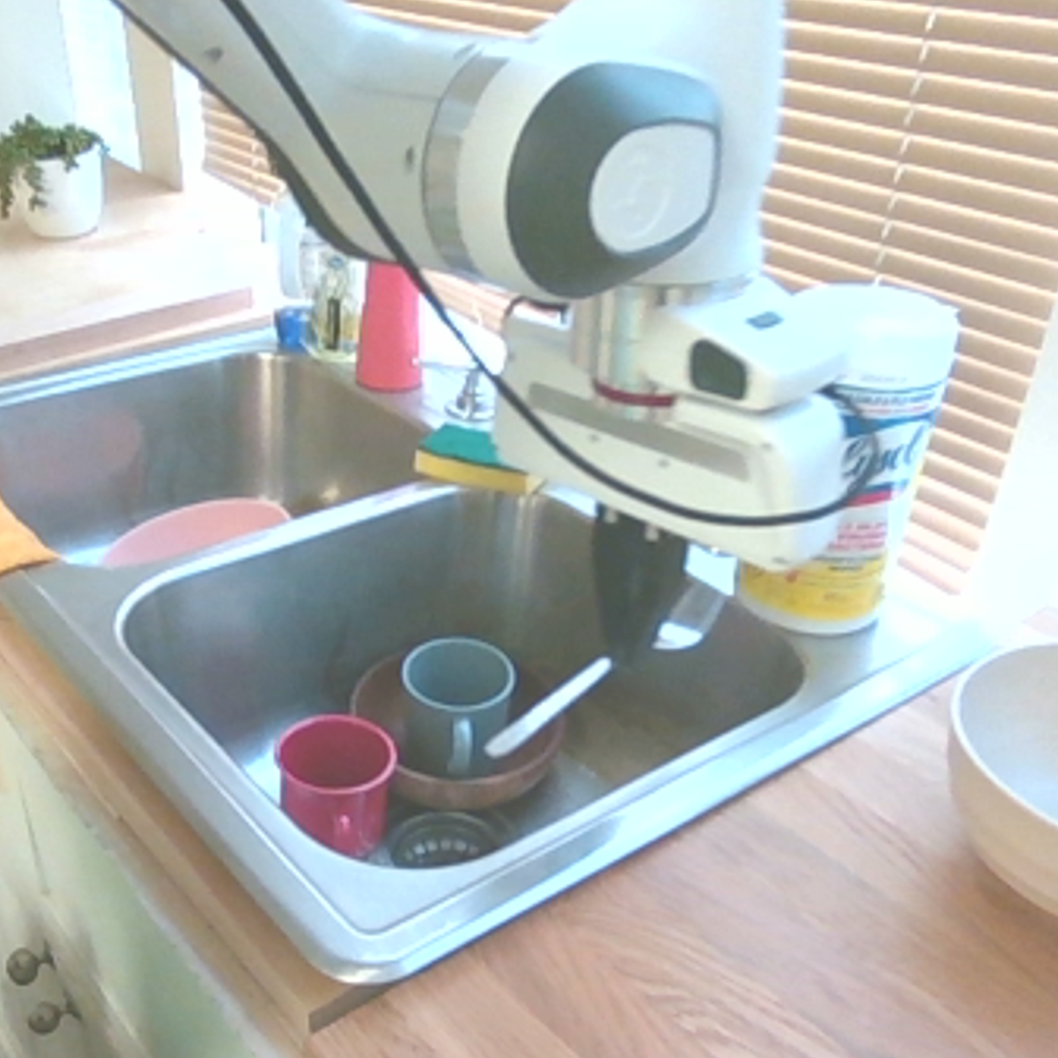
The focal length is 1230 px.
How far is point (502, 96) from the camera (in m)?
0.45
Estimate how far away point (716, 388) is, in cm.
53.7
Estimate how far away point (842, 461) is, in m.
0.55
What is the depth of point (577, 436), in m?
0.63
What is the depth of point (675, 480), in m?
0.59
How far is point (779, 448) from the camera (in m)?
0.53
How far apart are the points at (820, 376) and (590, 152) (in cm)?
15.5
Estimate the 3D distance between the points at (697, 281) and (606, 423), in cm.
9.9
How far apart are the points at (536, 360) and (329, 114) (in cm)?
17.6
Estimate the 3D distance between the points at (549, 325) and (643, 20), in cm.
18.7
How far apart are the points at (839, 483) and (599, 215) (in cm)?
18.2
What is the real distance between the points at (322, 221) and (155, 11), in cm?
12.9
